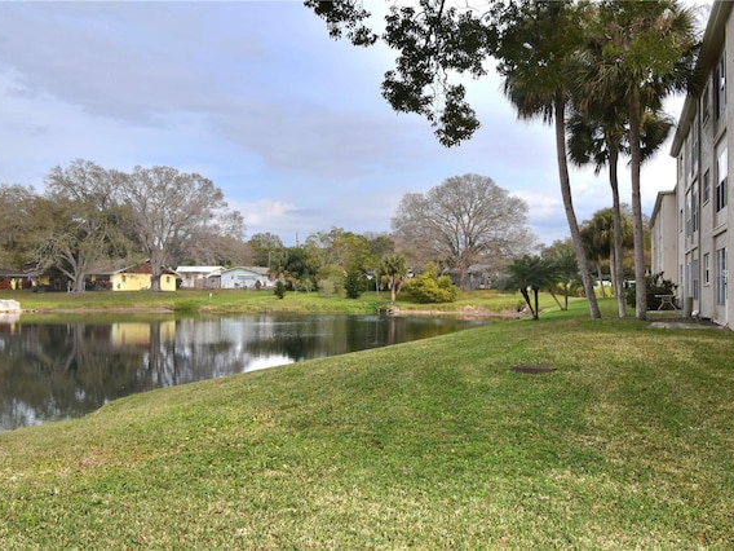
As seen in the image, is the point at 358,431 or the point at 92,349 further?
the point at 92,349

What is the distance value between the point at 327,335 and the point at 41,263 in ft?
135

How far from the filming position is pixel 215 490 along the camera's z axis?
15.9 ft

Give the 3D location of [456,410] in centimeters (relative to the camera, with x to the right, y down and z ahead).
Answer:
(125, 189, 764)

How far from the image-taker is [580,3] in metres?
7.90

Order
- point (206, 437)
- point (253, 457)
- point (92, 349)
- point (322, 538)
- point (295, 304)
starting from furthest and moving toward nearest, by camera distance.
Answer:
point (295, 304) > point (92, 349) > point (206, 437) > point (253, 457) > point (322, 538)

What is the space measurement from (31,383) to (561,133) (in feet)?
63.7

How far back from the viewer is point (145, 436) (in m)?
7.24

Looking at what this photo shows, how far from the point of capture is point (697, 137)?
19.1 meters

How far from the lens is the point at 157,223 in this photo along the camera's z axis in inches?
2297

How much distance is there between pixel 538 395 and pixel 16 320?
4426 centimetres

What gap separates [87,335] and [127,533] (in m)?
31.4

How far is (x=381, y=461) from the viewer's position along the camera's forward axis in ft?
18.3

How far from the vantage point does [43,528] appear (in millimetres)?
4182

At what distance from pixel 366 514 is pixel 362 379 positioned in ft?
20.1

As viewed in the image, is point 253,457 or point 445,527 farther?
point 253,457

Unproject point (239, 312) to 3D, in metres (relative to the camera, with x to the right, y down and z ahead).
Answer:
(-11.77, 3.41, 49.95)

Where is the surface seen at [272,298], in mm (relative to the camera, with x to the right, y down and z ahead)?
(-10107, 2411, 57554)

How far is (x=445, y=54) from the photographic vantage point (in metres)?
7.38

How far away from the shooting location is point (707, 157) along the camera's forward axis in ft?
56.8

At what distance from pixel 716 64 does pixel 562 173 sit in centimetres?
511

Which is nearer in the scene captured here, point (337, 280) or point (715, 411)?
point (715, 411)

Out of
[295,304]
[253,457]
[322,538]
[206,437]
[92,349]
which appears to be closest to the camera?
[322,538]
